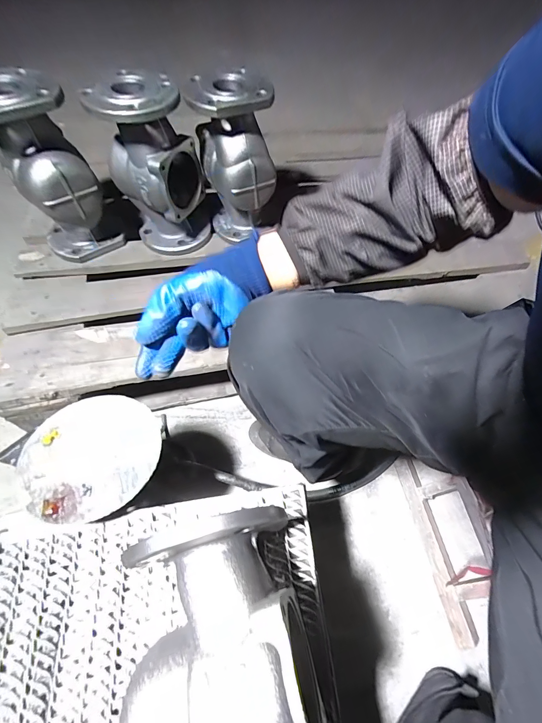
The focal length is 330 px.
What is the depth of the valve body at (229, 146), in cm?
69.9
